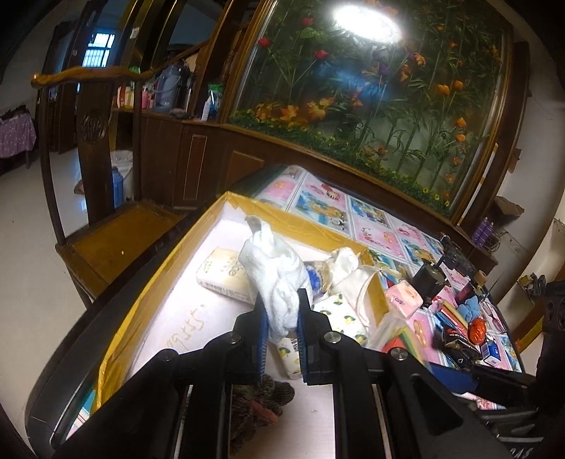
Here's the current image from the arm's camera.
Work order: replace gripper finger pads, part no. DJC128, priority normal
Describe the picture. A black gripper holds a crumpled white item over an open box of assorted things, with more small objects spread out to the right and a plant-themed panel behind.
Guess how far the box located at x=226, y=203 is from the lens. approx. 301 mm
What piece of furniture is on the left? A wooden chair
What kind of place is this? It is an indoor room with a cluttered table, a wooden chair and a large decorative panel on the wall.
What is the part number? The part number is DJC128.
The point at x=153, y=273 — depth? approx. 205 mm
What is the depth value of the point at x=251, y=100? approx. 1233 mm
how far away is the point at x=269, y=57 from the camera in this shot approx. 1047 mm
